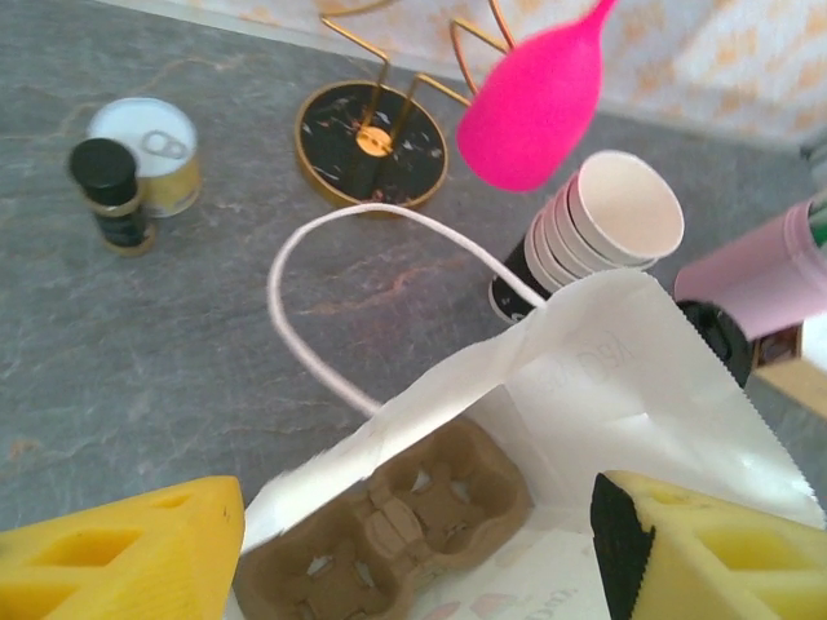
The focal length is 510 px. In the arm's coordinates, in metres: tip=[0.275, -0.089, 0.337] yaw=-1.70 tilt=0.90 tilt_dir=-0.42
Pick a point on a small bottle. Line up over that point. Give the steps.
Small bottle: pixel (110, 191)
Going straight down, the gripper lands at: (272, 518)
Gap right in the image: about -0.132 m
Gap up in the image: about 0.200 m
Image right, in the arm's axes = (cos(yaw), sin(yaw)) = (cos(-1.70), sin(-1.70)) = (-0.129, -0.992)
Image up, in the arm's axes = (-sin(yaw), cos(yaw)) = (0.992, -0.129)
Move = gap right * image right + gap up * image up = -0.132 * (-0.129, -0.992) + 0.200 * (0.992, -0.129) = (0.215, 0.105) m
New position = tip + move = (0.275, -0.089) + (0.215, 0.105) = (0.490, 0.016) m
Length of the move = sqrt(0.215^2 + 0.105^2) = 0.239 m
Lined up to begin with (within 0.02 m)? 0.239 >= 0.02, so no
